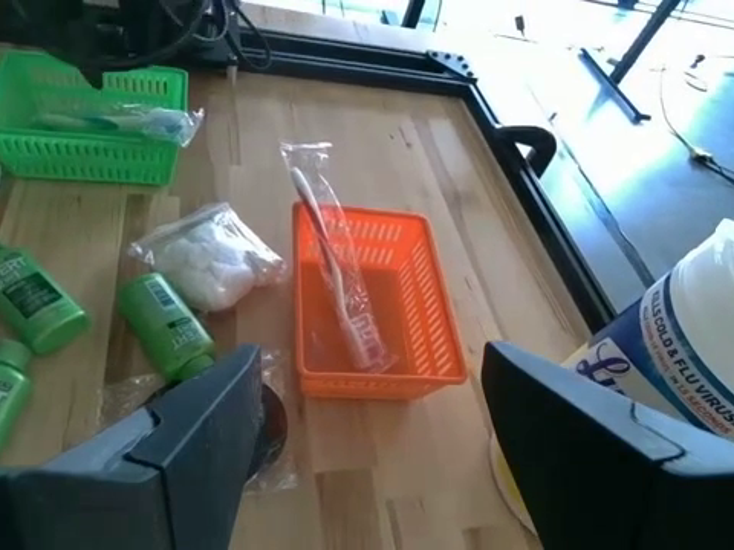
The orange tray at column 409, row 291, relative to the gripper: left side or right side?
right
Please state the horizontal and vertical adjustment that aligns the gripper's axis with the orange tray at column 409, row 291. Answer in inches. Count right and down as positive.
2, 4
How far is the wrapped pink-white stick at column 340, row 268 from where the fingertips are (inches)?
10
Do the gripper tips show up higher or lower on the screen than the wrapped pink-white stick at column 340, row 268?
lower
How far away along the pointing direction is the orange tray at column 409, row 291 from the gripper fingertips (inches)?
11
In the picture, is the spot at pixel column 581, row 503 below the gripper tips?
yes
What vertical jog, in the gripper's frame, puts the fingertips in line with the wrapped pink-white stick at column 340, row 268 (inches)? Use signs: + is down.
3
